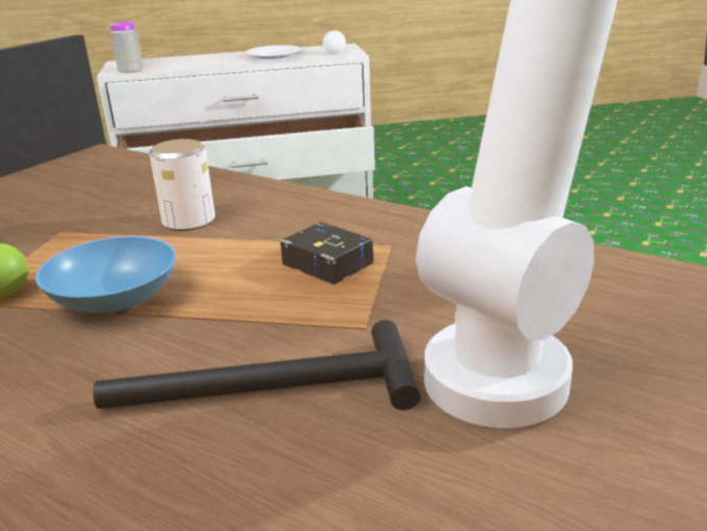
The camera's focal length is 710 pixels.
How far away from the viewer does the surface at (324, 233) sit?
(A) 186.8 centimetres (B) 86.8 centimetres
(B) 86.8 centimetres
What's the depth to the bowl seen at (108, 273)?
(A) 21.7 centimetres (B) 84.9 centimetres (C) 53.9 centimetres (D) 34.2 centimetres
(B) 84.9 centimetres
Please identify which of the hammer seen at (274, 376) and the box seen at (327, 253) is nearest the camera.
(A) the box (B) the hammer
(B) the hammer
